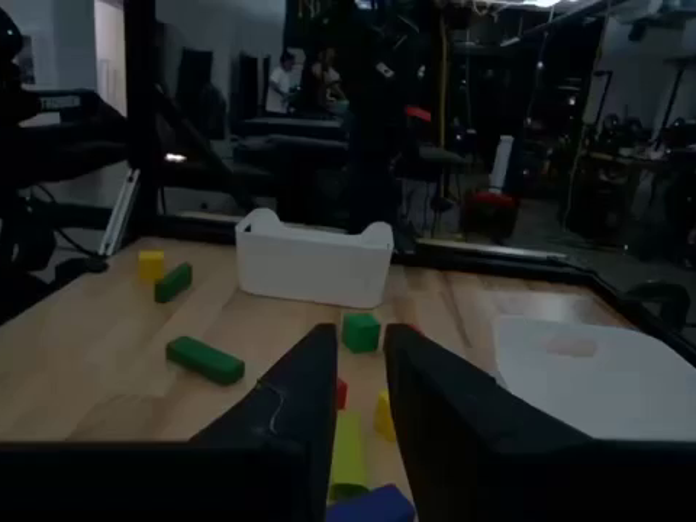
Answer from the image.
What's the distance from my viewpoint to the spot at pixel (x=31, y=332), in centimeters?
43.4 cm.

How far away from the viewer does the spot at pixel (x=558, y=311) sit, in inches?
25.9 in.

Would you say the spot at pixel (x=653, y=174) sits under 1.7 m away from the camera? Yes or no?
No.

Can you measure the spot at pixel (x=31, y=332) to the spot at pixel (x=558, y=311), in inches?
24.9 in.

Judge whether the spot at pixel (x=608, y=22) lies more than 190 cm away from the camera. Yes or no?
Yes.

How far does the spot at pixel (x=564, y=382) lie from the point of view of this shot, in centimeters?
42.0 cm.

